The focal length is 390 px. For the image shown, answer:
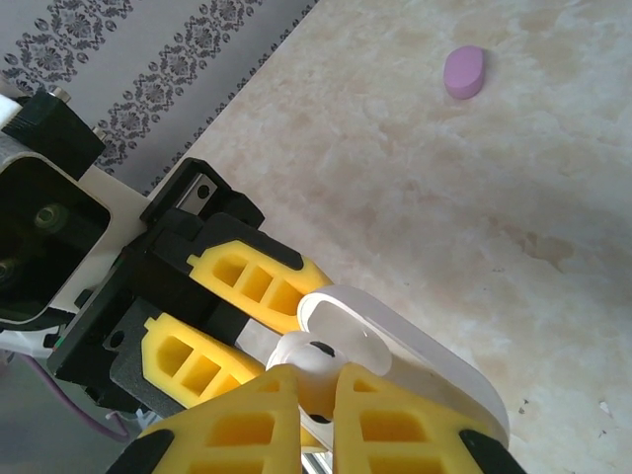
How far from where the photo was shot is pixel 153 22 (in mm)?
572

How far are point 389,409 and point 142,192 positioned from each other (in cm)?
72.6

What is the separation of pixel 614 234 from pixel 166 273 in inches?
13.89

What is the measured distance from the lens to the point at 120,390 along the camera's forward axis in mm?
148

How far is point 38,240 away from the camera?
0.339 ft

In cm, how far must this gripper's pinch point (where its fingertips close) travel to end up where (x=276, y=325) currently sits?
3.2

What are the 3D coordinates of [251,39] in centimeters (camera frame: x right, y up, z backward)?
(-11.4, 35.4, -67.9)

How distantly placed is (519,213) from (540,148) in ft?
0.238

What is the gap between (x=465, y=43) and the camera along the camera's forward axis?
0.469 m

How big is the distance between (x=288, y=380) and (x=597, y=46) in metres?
0.483

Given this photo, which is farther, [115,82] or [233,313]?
[115,82]

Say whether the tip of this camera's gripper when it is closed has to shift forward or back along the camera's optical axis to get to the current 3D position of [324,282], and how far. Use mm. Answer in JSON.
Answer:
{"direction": "forward", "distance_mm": 31}

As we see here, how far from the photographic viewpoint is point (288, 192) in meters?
0.504

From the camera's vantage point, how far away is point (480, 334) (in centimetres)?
33.8

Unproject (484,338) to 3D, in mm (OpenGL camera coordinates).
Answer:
(146, -84, -335)

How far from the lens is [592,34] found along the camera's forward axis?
39.9 centimetres

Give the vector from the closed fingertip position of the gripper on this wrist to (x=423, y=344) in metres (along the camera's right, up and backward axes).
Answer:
(0.025, 0.011, 0.000)

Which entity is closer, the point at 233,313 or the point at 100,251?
the point at 100,251

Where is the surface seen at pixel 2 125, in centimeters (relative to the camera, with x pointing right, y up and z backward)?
(-8.3, 3.1, -10.2)

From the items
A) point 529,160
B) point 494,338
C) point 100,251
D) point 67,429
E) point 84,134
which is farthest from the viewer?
point 67,429

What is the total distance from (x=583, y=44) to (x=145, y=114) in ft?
1.990

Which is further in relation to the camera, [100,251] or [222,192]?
[222,192]

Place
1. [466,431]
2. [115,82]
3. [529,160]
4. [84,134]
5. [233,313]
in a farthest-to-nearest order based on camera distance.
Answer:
[115,82] → [529,160] → [233,313] → [84,134] → [466,431]

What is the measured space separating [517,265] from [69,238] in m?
0.345

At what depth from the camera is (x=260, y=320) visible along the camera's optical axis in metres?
0.127

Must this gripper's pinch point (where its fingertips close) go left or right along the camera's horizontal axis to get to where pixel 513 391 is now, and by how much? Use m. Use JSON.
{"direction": "right", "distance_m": 0.159}

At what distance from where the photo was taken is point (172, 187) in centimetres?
15.4
